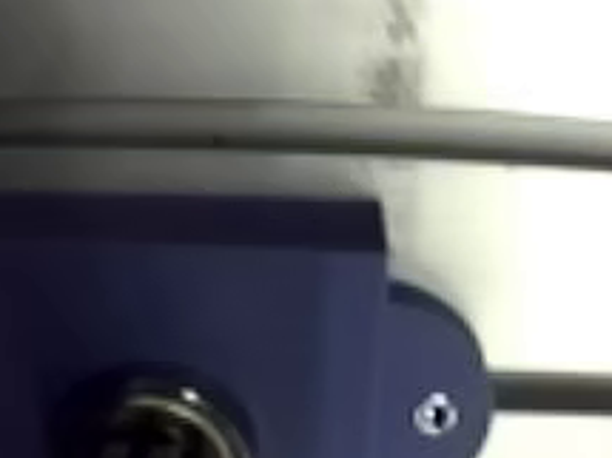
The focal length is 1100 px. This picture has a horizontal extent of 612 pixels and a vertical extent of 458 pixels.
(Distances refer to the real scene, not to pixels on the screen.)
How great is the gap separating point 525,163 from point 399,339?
3.9cm

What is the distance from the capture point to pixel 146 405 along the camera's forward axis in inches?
6.82

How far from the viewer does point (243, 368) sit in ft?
0.58

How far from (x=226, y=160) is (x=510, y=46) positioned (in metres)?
0.05

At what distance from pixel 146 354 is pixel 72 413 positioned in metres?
0.02

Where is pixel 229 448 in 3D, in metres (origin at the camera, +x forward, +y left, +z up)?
(0.175, 0.013, -0.036)

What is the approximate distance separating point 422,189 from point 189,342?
0.05 m

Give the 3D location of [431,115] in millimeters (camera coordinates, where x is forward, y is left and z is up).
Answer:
(194, -22, 20)

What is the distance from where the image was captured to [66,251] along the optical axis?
0.17m

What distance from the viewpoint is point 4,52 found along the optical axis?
18.4cm

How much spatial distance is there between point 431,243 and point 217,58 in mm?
50

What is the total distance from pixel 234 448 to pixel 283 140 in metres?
0.06

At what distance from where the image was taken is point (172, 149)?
0.19m

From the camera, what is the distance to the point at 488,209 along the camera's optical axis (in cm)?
19.4

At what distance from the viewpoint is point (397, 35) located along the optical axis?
7.19 inches

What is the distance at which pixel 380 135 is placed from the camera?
0.640 feet

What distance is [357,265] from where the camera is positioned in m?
0.17

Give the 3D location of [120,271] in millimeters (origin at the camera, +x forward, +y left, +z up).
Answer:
(173, 29, -7)
